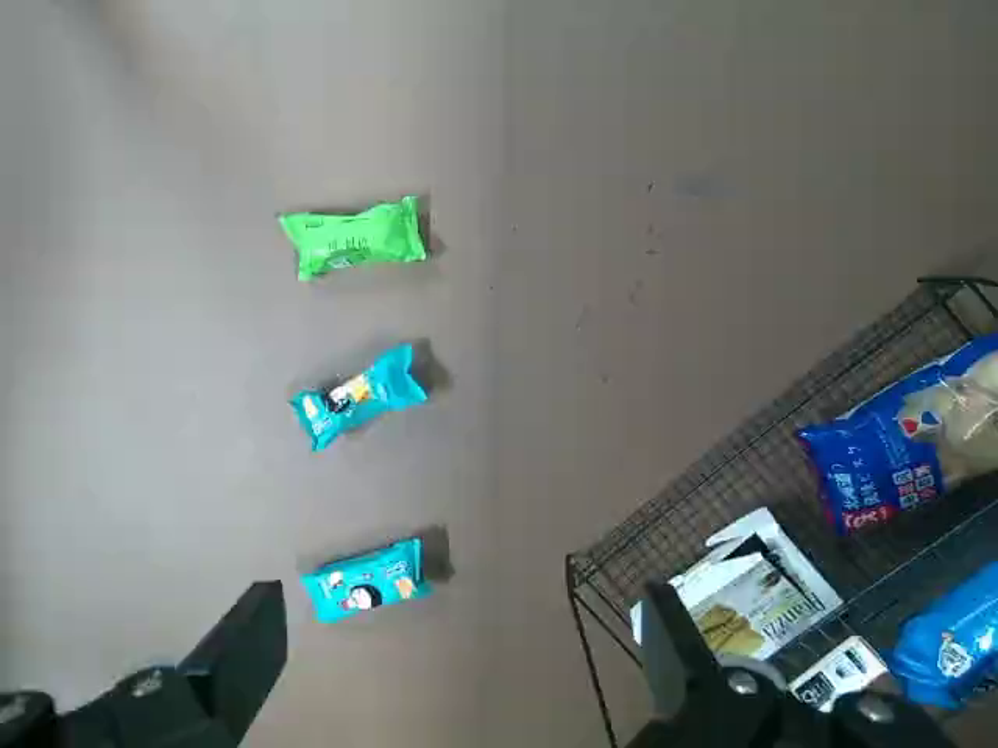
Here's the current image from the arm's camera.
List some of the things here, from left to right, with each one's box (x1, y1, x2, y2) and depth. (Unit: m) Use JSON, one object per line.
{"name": "green snack packet", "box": [279, 196, 426, 280], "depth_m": 0.523}
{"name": "bright blue plastic package", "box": [290, 344, 427, 450], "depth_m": 0.525}
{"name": "bright blue plastic package", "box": [301, 538, 430, 622], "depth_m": 0.556}
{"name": "black wire basket", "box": [566, 277, 998, 746], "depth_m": 0.532}
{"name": "white food package", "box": [630, 508, 842, 659], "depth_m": 0.499}
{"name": "bright blue plastic package", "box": [798, 335, 998, 535], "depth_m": 0.466}
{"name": "bright blue plastic package", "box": [887, 563, 998, 707], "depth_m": 0.350}

